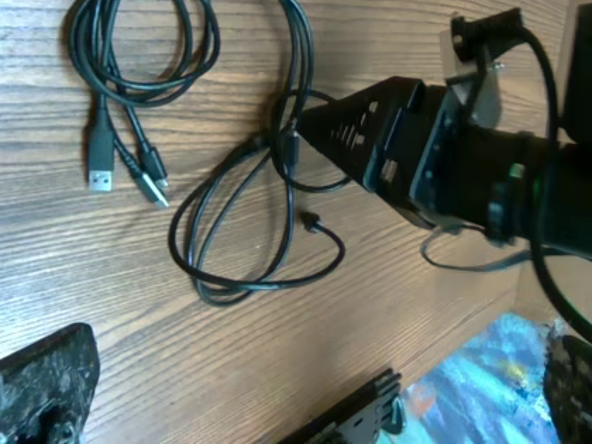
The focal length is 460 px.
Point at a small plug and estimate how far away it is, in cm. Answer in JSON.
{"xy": [150, 157], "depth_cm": 29.2}
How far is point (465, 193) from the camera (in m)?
0.248
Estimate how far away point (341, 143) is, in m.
0.272
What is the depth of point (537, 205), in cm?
22.5
